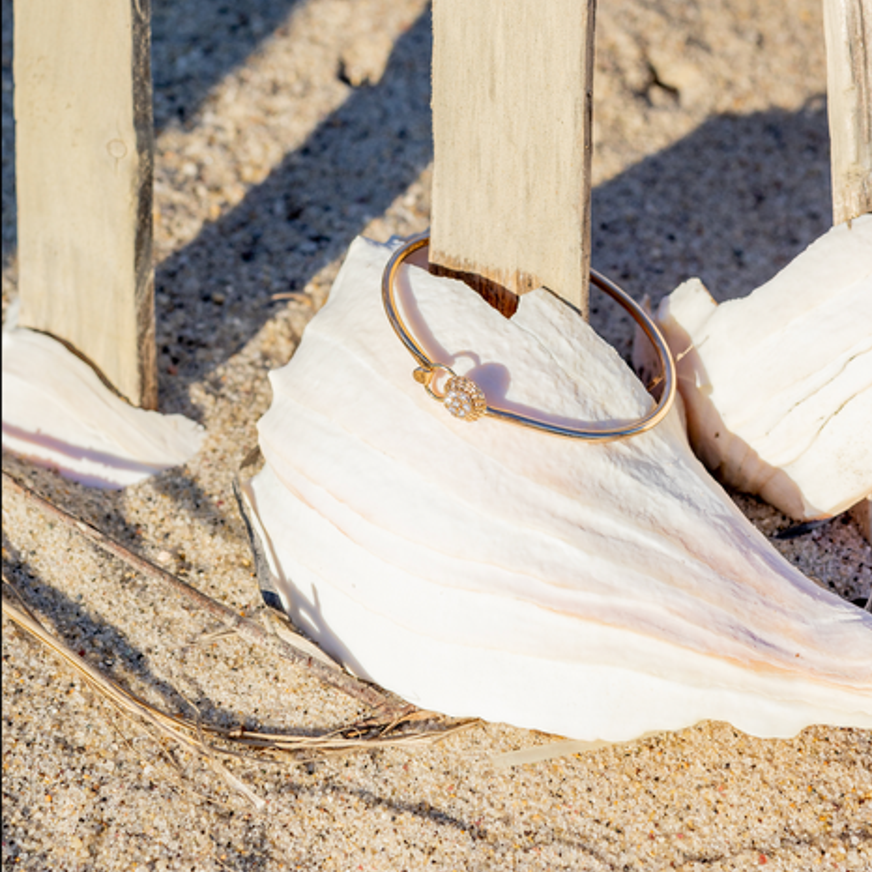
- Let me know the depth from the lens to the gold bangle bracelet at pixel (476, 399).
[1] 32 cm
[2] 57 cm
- [1] 32 cm
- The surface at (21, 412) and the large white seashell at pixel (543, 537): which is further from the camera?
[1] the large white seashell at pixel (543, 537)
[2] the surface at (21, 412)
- [2] the surface at (21, 412)
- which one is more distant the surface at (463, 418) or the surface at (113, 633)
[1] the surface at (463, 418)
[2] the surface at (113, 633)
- [2] the surface at (113, 633)
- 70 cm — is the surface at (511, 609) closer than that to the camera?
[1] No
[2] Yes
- [2] Yes
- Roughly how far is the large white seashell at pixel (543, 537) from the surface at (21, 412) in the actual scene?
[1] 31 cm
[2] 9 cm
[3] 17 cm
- [3] 17 cm
